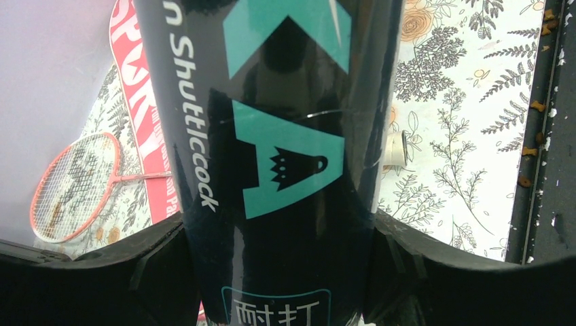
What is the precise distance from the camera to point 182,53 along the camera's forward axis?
0.059 meters

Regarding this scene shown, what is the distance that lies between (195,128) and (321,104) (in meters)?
0.028

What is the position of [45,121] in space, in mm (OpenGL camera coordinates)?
(-465, 86, -549)

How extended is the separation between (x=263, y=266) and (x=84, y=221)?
522mm

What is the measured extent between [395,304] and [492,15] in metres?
0.296

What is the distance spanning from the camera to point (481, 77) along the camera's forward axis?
255 mm

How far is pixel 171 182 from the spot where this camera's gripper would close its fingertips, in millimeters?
287

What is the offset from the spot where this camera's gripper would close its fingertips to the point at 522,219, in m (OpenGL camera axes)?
(0.174, -0.021, -0.063)

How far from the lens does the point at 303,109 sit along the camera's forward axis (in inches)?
2.39

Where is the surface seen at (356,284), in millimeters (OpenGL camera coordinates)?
(22, -38, -93)

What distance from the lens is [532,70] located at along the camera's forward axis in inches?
9.35

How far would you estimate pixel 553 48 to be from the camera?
236mm

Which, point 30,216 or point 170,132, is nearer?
point 170,132

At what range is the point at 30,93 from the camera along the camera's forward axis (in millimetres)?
526

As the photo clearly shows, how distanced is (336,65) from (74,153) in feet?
2.121

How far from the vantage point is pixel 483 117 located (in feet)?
0.802

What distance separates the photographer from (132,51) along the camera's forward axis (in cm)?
54.1

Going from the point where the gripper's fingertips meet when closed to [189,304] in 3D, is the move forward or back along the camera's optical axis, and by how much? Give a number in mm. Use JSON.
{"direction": "back", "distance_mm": 42}

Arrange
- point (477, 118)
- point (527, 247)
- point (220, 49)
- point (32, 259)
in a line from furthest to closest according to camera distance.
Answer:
1. point (32, 259)
2. point (477, 118)
3. point (527, 247)
4. point (220, 49)

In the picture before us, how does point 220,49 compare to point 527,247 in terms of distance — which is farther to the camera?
point 527,247

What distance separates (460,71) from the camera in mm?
265

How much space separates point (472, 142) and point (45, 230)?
2.198ft

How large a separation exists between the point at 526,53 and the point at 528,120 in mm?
60

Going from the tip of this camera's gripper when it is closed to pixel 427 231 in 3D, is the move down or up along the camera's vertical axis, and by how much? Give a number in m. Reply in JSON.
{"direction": "down", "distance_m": 0.036}

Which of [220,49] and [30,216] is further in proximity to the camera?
[30,216]

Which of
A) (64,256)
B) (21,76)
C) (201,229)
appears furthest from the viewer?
(21,76)

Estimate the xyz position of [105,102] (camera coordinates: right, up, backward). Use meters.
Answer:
(-0.362, 0.126, -0.570)
